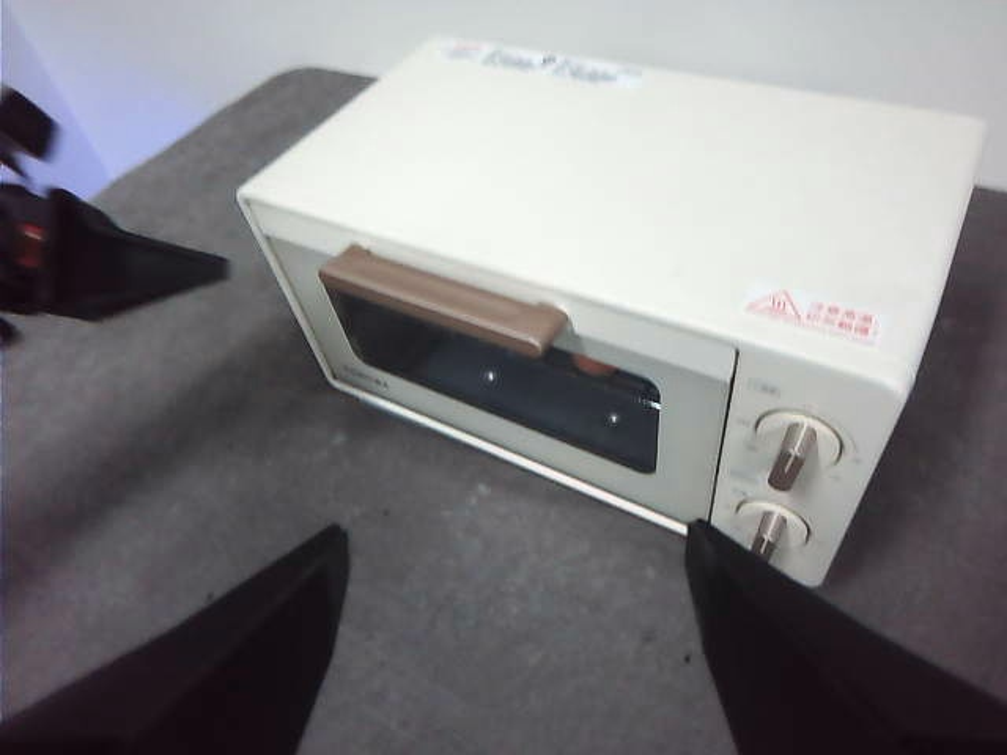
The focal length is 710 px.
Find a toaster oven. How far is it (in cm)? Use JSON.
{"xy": [652, 283], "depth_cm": 32.2}
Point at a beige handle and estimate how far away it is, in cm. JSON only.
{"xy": [520, 326], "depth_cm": 33.2}
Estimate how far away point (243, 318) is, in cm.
64.5
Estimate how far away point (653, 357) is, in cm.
33.2
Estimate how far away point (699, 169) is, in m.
0.376
